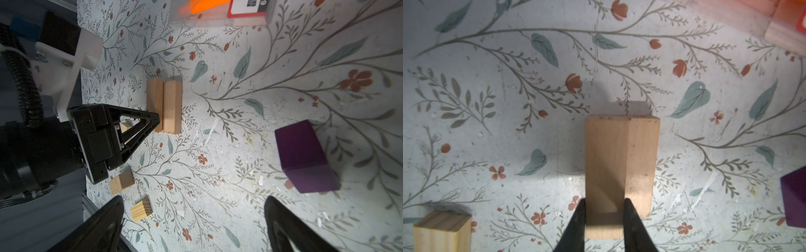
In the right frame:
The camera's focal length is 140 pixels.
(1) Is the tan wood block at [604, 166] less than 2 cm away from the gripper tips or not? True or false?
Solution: false
